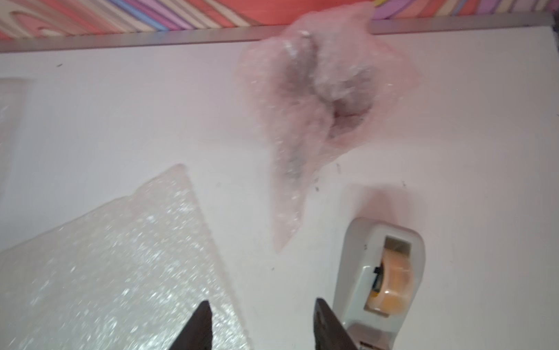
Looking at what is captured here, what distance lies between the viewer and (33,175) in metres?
0.258

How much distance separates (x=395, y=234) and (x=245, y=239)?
147 millimetres

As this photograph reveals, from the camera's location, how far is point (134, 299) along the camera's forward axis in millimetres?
234

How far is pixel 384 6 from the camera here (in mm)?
312

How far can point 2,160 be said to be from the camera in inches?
10.24

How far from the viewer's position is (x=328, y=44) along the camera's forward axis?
0.183 meters

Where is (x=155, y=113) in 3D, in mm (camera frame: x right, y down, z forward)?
(-154, -71, 280)

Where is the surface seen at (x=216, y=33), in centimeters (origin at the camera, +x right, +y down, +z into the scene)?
(-8.7, -17.8, 31.6)

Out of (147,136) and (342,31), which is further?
(147,136)

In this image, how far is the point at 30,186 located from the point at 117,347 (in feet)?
0.656

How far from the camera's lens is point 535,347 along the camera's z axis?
0.240 meters

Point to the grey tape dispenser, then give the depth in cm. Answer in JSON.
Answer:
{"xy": [381, 281], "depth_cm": 19.1}

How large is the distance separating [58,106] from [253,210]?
0.276 m

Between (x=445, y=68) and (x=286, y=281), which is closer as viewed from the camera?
(x=286, y=281)

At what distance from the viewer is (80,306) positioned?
0.231 meters

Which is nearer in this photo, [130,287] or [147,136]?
[130,287]

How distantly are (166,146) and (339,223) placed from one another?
21.8 centimetres

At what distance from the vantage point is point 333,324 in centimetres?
7.7
